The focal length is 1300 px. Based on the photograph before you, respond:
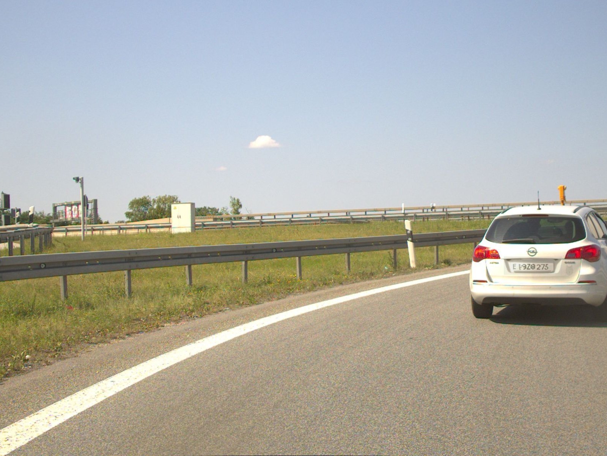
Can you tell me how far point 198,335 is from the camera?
15069mm

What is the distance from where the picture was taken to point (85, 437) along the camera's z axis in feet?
28.0

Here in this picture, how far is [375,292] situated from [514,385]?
1070 centimetres

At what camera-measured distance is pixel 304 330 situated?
51.6 feet

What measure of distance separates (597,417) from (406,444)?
2062 mm

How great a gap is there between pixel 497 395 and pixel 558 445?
89.1 inches

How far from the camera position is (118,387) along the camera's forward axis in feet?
35.8

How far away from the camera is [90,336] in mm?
14782

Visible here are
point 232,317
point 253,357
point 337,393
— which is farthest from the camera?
point 232,317

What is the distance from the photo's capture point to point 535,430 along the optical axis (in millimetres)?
9255

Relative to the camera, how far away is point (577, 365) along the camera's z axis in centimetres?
1284

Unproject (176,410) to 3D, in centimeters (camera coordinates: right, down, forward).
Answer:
(-95, 136, 974)

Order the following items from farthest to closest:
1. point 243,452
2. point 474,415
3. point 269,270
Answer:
1. point 269,270
2. point 474,415
3. point 243,452

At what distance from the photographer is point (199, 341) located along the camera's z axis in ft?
47.5

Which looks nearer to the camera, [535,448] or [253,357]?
[535,448]

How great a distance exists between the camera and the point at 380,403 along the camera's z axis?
1035 cm

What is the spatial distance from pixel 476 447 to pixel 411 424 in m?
0.97

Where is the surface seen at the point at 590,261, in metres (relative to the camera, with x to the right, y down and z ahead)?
(3.42, 0.39, 15.54)

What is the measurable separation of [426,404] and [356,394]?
840mm

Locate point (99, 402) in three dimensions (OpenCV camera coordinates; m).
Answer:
(-1.59, 1.35, 10.11)

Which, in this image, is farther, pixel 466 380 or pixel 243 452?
pixel 466 380

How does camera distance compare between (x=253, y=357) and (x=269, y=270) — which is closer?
(x=253, y=357)

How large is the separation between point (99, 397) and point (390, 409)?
233cm
